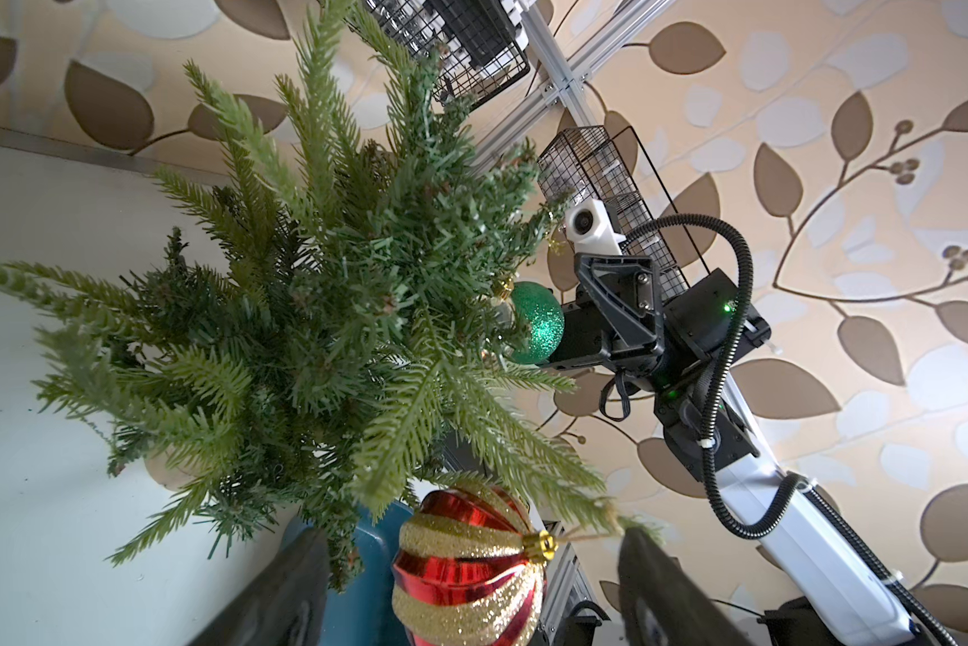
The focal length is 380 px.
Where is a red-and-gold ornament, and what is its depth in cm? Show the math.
Pixel: (470, 572)
Edges: (394, 559), (543, 595)
Size in the image = sqrt((543 - 394)**2 + (595 - 559)**2) = 153 px
True size ~ 6.8 cm
Depth = focal length * true size / size in the image = 380 * 6.8 / 153 = 16.9 cm
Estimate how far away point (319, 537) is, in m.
0.091
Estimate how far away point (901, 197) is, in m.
0.516
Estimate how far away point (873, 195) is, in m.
0.529
